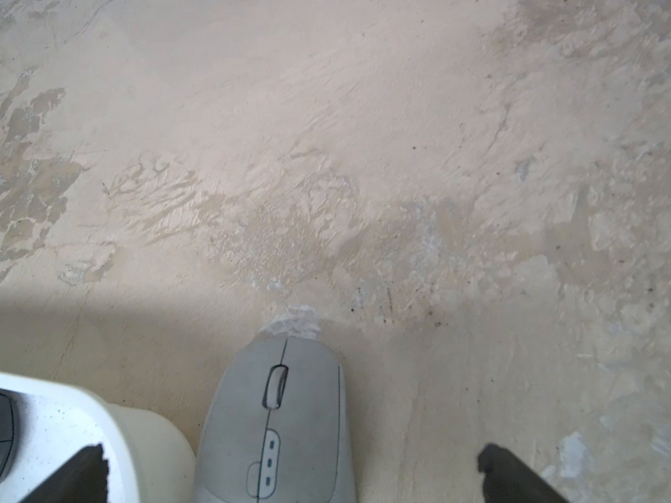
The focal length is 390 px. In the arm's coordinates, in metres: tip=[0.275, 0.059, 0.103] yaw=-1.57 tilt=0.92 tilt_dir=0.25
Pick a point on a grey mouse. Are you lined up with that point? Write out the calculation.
Grey mouse: at (276, 448)
Going straight down, the gripper lands at: (345, 460)
Gap right in the picture ≈ -0.026 m
Gap up in the picture ≈ 0.004 m
Picture right, in the arm's axes = (cos(yaw), sin(yaw)) = (cos(-1.57), sin(-1.57)) = (0.001, -1.000)
Picture up, in the arm's axes = (-sin(yaw), cos(yaw)) = (1.000, 0.001)
Move = gap right × picture right + gap up × picture up = -0.026 × (0.001, -1.000) + 0.004 × (1.000, 0.001) = (0.004, 0.026) m
New position = tip + move = (0.275, 0.059) + (0.004, 0.026) = (0.279, 0.085) m
Length of the move = √(0.004² + 0.026²) = 0.026 m
Lined up (within 0.02 m)? 0.026 ≥ 0.02, so no
